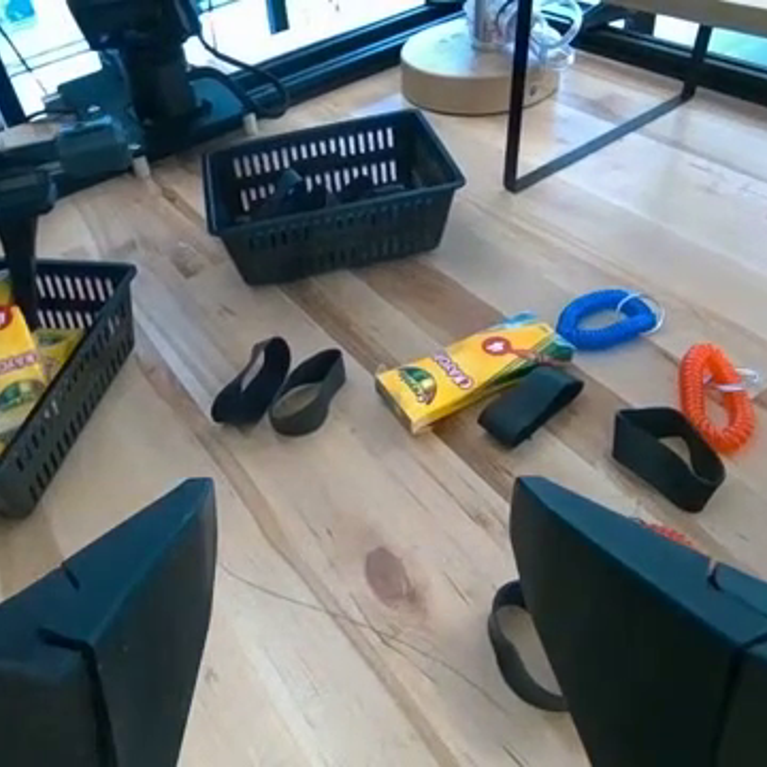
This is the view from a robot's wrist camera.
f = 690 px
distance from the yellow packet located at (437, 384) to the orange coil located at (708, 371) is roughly 0.14 meters
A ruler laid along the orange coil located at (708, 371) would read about 0.05 meters.
